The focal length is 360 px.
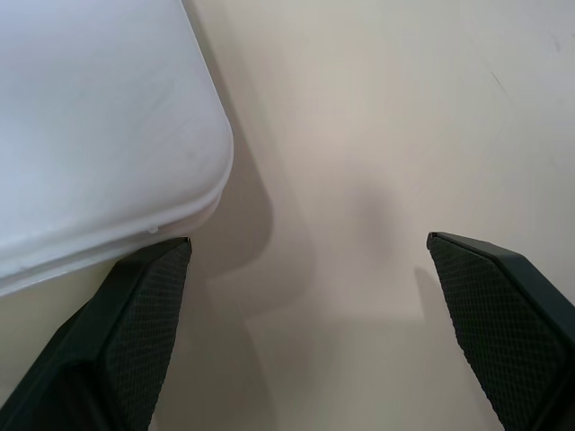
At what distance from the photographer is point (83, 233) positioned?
0.072 m

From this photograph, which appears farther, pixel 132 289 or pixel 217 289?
pixel 217 289

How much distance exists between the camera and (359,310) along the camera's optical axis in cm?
11.2

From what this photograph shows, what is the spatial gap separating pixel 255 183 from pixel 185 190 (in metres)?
0.037

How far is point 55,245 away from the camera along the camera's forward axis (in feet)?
0.231

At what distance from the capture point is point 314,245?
0.115m

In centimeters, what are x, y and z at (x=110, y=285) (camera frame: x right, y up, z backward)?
(-3.3, -1.3, -6.7)

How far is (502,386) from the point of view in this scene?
69 mm

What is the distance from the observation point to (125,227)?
0.248 feet

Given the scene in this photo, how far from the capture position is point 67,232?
71mm

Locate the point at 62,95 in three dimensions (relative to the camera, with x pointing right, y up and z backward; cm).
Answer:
(-5.1, 2.8, -8.1)

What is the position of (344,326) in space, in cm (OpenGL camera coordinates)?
(1.9, -3.4, -10.9)

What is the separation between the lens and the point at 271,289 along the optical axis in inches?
4.19

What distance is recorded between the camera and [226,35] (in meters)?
0.134

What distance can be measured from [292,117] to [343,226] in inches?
1.76

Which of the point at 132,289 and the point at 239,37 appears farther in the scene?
the point at 239,37

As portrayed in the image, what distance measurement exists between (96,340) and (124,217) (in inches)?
1.09

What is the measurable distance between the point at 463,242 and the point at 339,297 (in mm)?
42

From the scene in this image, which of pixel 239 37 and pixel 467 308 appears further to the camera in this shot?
pixel 239 37

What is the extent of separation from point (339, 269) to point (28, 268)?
83 millimetres

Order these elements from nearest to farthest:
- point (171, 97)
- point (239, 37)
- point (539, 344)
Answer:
point (539, 344) < point (171, 97) < point (239, 37)

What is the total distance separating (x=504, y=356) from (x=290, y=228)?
66mm

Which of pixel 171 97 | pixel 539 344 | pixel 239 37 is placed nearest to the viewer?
pixel 539 344
